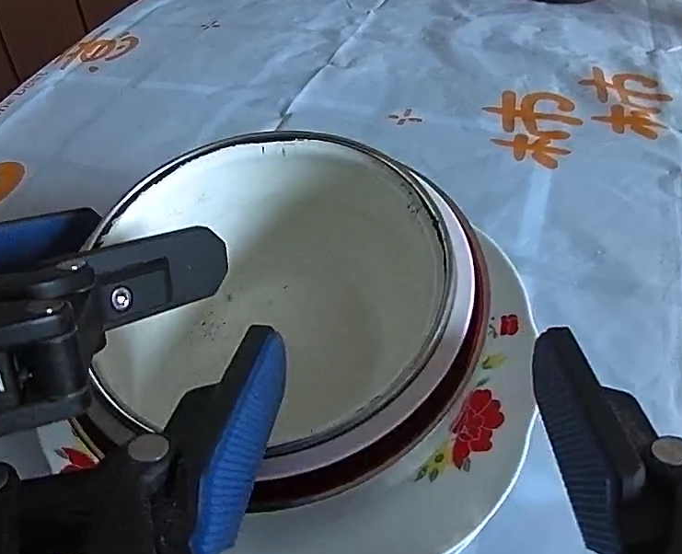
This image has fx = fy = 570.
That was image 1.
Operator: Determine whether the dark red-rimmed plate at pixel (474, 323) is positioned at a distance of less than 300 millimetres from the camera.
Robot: yes
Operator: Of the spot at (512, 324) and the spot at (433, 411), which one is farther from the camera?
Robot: the spot at (512, 324)
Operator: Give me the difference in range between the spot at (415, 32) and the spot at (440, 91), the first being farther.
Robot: 60 millimetres
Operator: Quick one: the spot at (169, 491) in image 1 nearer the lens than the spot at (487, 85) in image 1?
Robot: yes
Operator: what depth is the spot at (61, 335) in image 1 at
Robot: 88 millimetres
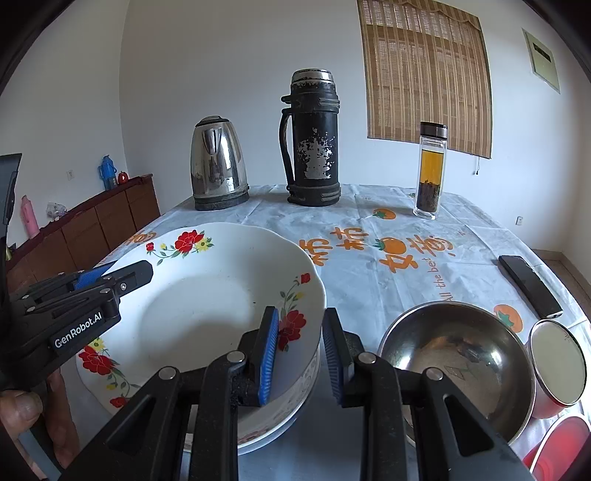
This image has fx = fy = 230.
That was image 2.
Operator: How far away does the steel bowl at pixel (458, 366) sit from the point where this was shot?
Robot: 122 millimetres
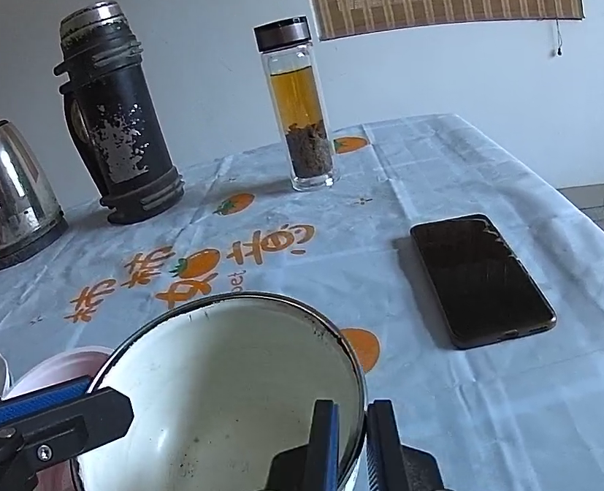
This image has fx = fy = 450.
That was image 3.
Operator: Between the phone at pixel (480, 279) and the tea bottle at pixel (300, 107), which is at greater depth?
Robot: the tea bottle
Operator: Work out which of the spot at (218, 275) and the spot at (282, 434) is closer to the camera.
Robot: the spot at (282, 434)
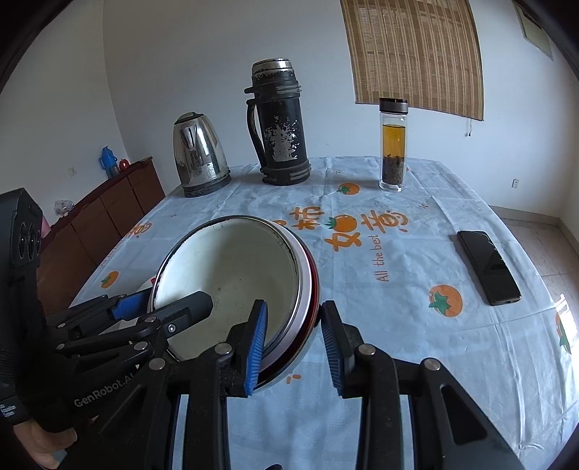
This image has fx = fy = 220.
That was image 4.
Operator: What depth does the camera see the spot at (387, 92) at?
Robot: 1290 millimetres
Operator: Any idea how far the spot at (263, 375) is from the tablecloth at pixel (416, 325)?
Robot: 203 millimetres
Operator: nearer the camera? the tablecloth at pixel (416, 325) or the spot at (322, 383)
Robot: the spot at (322, 383)
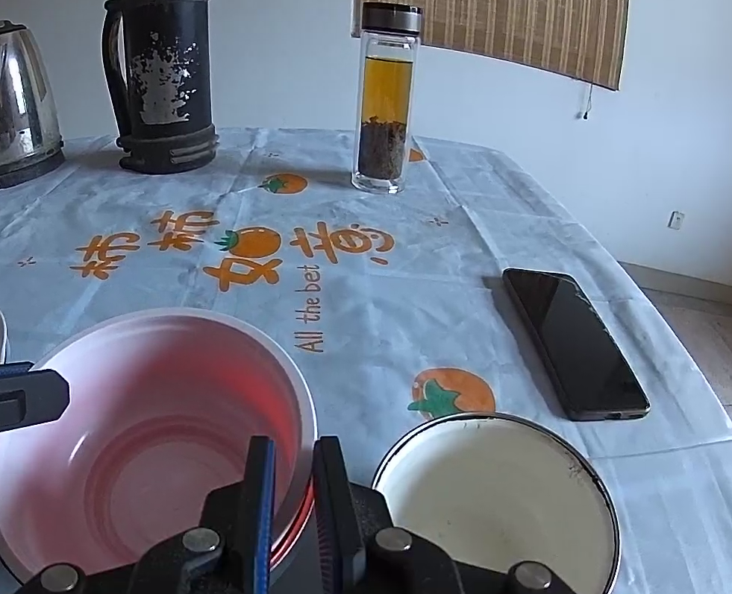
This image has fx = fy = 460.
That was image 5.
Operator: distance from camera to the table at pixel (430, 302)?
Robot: 344 millimetres
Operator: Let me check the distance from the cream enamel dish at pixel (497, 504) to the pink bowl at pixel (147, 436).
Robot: 160 millimetres
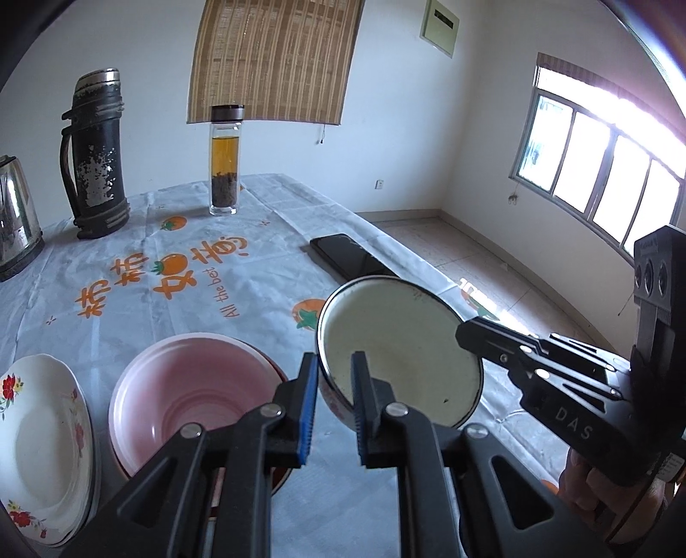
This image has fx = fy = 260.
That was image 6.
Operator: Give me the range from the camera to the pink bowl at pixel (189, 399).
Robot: 167 millimetres
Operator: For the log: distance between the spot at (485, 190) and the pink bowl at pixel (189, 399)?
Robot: 3389 millimetres
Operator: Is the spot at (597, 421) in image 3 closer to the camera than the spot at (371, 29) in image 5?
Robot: yes
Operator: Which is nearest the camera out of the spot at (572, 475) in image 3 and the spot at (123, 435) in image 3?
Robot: the spot at (123, 435) in image 3
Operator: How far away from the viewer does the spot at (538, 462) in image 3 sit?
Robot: 183 millimetres
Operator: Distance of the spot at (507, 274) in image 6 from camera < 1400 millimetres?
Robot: no
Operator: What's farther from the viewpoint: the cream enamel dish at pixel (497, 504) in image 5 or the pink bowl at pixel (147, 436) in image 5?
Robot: the cream enamel dish
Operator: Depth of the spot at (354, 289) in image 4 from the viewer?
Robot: 277 millimetres
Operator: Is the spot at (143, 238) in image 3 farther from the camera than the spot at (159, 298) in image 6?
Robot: yes
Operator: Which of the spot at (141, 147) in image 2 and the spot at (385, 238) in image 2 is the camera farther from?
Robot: the spot at (141, 147) in image 2
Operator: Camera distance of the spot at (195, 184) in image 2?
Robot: 549 millimetres
